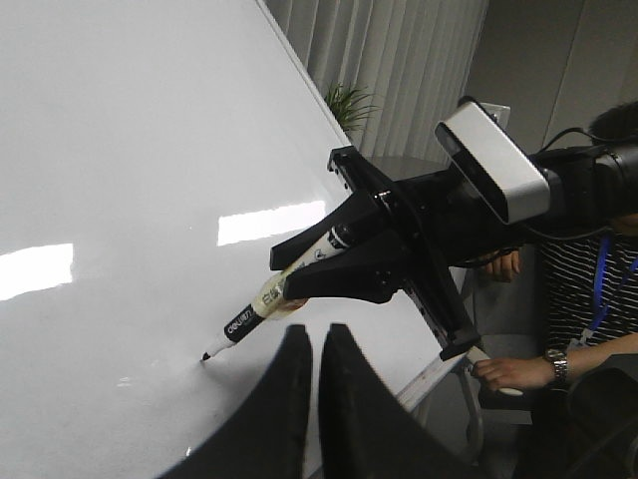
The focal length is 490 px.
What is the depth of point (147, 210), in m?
0.378
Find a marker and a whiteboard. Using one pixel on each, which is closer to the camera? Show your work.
Marker: pixel (335, 241), depth: about 30.2 cm
Whiteboard: pixel (160, 119), depth: about 43.9 cm
Comparison: 30.2 < 43.9
Closer: marker
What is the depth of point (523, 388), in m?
1.027
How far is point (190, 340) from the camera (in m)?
0.348
